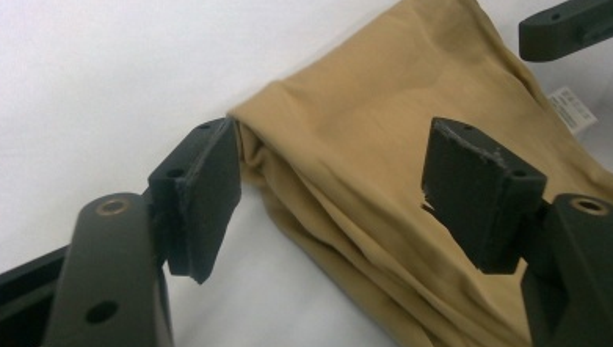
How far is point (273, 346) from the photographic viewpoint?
0.129 metres

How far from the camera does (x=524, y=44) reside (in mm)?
144

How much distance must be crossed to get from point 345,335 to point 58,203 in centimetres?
12.6

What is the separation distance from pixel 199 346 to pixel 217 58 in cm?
13.7

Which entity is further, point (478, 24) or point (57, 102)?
point (478, 24)

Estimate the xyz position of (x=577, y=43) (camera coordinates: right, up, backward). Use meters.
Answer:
(0.111, 0.053, -0.138)

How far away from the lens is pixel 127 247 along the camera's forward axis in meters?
0.063

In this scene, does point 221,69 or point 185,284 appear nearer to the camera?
point 185,284

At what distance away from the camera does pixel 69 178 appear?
0.459 feet

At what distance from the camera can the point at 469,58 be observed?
19.6 cm

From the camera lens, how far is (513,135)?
0.597 feet

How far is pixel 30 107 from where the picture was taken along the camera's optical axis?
0.149m

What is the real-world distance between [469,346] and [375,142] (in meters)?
0.092

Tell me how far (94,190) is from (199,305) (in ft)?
0.211

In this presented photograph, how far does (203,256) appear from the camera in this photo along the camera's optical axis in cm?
8.2

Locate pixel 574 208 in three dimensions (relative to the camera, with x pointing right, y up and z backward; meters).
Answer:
(0.056, -0.007, -0.070)

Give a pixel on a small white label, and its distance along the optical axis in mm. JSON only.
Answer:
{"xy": [573, 110], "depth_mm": 198}
